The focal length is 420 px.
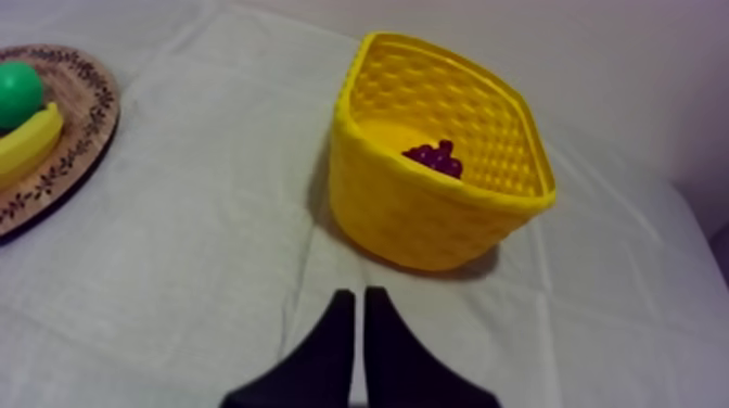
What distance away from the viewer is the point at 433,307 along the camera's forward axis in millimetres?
327

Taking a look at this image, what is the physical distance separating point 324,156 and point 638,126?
609 mm

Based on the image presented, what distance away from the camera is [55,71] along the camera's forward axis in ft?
1.114

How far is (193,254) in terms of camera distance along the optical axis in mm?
286

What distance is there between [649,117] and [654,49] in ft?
0.449

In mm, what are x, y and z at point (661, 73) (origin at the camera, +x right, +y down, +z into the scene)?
(506, -235, 597)

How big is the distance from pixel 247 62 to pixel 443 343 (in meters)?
0.386

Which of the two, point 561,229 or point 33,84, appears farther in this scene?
point 561,229

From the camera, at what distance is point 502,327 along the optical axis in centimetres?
33.6

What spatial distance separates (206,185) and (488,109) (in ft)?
0.971

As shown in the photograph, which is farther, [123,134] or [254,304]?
[123,134]

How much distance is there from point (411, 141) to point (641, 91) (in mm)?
480

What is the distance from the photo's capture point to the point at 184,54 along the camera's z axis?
450 millimetres

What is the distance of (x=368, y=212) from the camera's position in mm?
303

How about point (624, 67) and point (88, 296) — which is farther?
point (624, 67)

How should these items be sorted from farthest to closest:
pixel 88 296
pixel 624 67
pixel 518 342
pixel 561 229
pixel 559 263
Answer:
pixel 624 67 > pixel 561 229 > pixel 559 263 > pixel 518 342 > pixel 88 296

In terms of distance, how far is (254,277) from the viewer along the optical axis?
0.292m

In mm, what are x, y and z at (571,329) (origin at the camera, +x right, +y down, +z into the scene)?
(186, 118, 359)

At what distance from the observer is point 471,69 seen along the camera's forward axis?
1.405 feet

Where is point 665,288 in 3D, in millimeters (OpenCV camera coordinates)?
(390, 111, 463)

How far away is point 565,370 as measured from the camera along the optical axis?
32.5 cm

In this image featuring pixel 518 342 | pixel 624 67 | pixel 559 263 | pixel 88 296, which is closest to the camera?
pixel 88 296

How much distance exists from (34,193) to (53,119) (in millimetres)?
74
